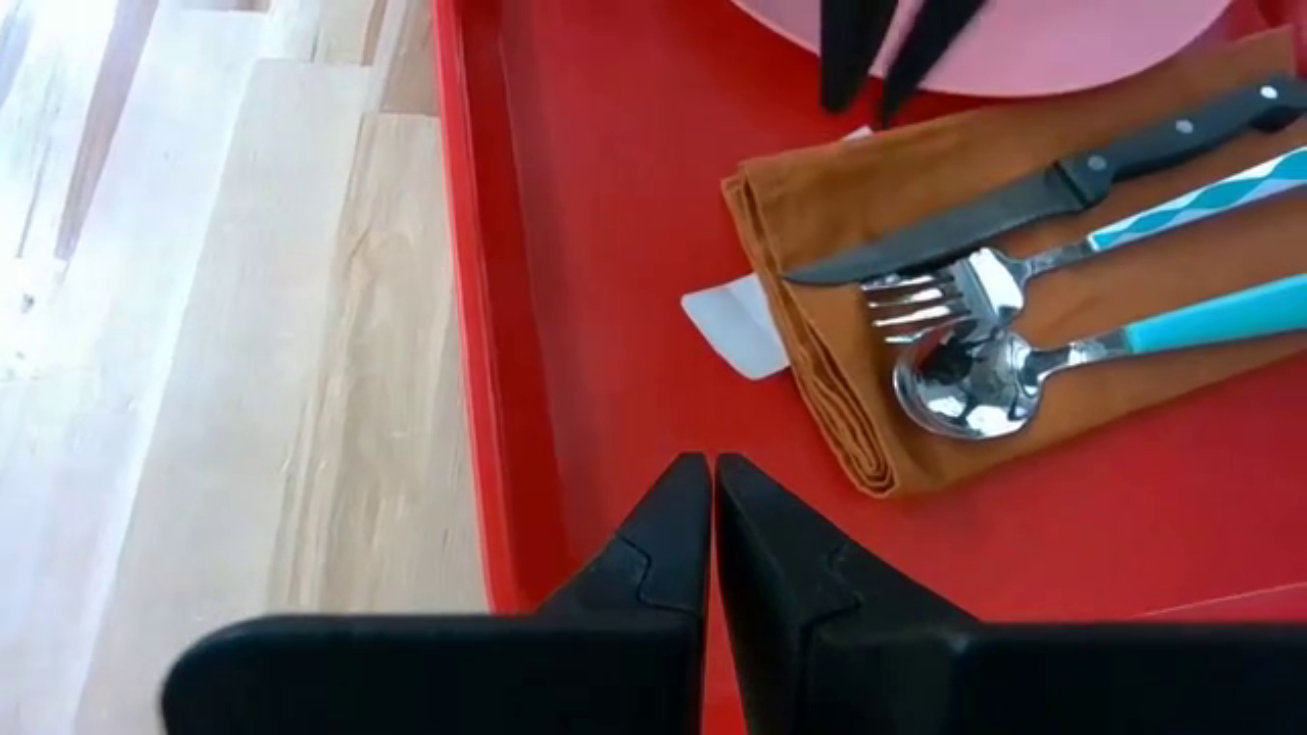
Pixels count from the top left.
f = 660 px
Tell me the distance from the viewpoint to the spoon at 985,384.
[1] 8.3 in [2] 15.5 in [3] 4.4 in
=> 1
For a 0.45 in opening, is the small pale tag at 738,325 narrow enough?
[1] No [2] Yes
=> 1
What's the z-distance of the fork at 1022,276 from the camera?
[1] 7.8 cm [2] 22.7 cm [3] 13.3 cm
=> 2
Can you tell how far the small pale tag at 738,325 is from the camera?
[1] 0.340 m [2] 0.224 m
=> 2
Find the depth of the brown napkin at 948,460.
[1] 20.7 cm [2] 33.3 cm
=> 1
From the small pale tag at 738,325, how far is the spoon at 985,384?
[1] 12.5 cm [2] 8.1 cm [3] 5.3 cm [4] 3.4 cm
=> 2
